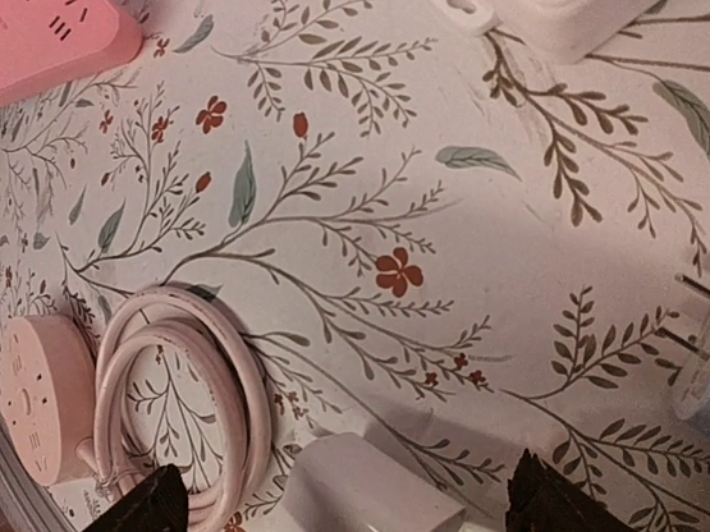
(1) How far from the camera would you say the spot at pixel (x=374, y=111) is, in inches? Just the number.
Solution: 5.2
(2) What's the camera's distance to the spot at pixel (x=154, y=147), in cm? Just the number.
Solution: 18.3
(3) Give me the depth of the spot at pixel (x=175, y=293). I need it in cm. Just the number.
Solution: 16.4
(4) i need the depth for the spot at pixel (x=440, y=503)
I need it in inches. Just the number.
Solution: 3.7
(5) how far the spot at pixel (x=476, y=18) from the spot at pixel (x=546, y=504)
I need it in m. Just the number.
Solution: 0.129
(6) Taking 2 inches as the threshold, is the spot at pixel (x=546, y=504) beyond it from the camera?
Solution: Yes.
